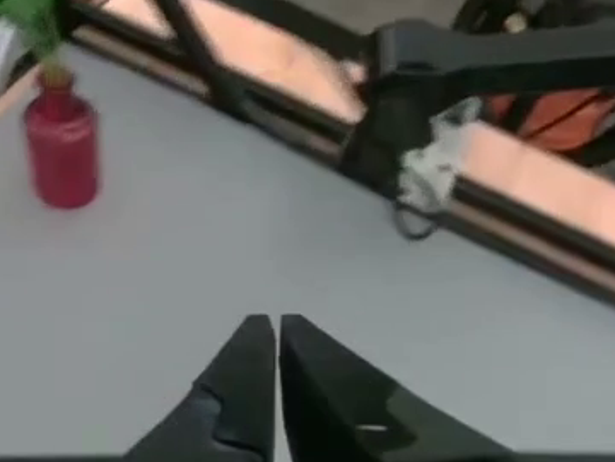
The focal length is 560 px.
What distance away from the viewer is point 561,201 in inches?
25.40

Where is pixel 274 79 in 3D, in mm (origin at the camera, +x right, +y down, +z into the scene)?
(-40, -171, 631)

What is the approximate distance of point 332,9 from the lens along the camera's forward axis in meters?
2.216

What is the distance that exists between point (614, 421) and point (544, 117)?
1362 millimetres

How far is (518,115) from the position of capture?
5.479ft

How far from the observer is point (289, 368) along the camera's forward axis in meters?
0.090

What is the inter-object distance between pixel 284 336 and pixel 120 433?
336 millimetres

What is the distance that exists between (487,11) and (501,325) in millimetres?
1322

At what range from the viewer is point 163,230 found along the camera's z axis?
47.9 cm

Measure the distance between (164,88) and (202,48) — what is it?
7.4 centimetres

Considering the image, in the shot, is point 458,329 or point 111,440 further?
point 458,329

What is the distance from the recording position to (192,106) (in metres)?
0.559

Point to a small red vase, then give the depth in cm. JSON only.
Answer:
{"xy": [64, 148], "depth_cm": 40.7}

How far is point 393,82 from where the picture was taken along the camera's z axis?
18.24 inches

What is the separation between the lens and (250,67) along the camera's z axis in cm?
63.2

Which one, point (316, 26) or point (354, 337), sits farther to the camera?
point (316, 26)

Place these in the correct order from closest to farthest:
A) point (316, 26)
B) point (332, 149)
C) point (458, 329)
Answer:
1. point (458, 329)
2. point (332, 149)
3. point (316, 26)

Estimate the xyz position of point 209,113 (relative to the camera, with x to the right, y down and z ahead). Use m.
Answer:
(-0.102, -0.120, 0.559)
